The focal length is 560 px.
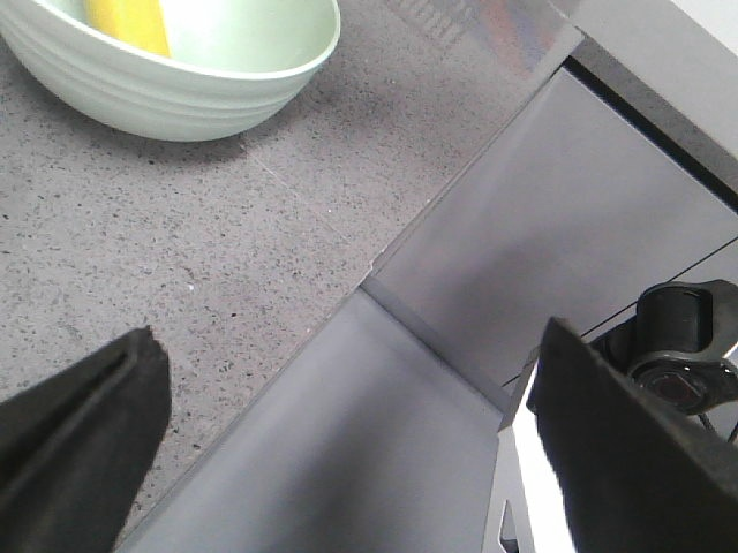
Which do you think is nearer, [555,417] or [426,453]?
[555,417]

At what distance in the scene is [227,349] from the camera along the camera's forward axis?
0.292 meters

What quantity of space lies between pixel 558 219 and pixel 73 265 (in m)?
0.927

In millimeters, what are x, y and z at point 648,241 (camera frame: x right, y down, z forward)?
(484, -17, 990)

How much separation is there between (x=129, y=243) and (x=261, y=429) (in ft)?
3.008

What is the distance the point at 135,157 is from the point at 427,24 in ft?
1.302

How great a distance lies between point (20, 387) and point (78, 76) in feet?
0.453

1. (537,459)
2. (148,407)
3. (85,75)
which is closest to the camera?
(148,407)

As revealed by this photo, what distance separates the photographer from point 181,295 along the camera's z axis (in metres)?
0.298

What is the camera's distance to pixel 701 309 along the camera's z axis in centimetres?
42.5

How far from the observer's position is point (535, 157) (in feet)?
3.309

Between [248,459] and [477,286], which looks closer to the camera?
[248,459]

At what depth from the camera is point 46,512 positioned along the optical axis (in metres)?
0.067

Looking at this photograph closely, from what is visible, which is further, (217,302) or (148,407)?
(217,302)

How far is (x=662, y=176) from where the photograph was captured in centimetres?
91.2

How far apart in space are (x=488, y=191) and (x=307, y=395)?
579 millimetres

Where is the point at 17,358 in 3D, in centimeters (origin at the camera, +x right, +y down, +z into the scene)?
(-15.2, 4.7, 24.6)

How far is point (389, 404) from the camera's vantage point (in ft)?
4.294

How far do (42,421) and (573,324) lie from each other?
121.0cm

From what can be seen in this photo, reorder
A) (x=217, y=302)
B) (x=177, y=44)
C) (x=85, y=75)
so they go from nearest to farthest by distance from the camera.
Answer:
1. (x=85, y=75)
2. (x=217, y=302)
3. (x=177, y=44)

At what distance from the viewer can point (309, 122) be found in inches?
16.92

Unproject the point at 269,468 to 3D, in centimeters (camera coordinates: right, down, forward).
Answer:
(-19.5, 42.1, 110.0)

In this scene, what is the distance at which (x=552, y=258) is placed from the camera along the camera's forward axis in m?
1.113
